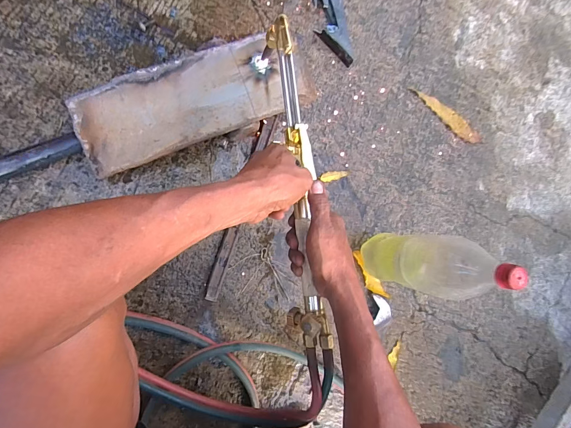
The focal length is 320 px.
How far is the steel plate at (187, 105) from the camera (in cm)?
52.5
